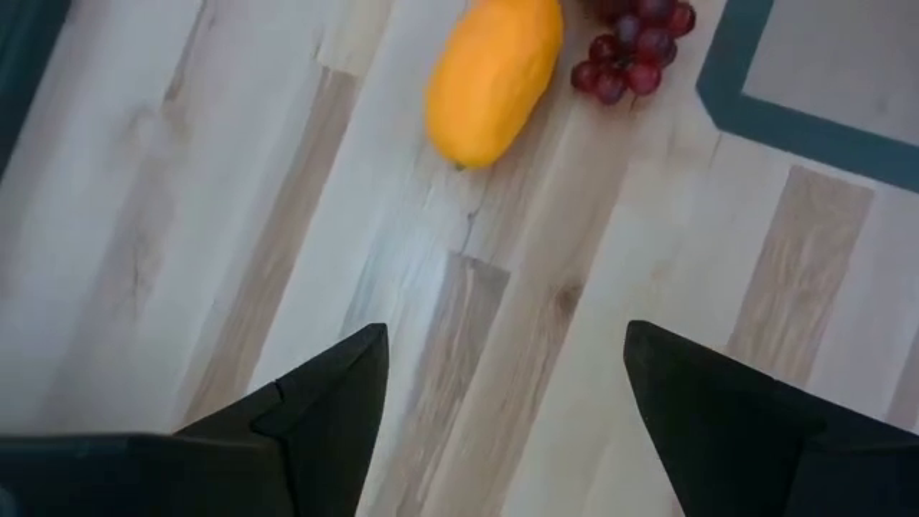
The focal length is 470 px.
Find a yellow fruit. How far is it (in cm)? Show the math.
Position in the image: (493, 72)
Edge pixels: (443, 53), (539, 97)
Size in the image = √((539 − 443)² + (97 − 53)²) = 106 px
Real size ≈ 5.7 cm
Depth = focal length × real size ÷ size in the image = 470 × 5.7 ÷ 106 = 25.3 cm
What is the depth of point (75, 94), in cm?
32.3
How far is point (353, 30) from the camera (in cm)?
30.3
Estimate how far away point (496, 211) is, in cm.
28.5
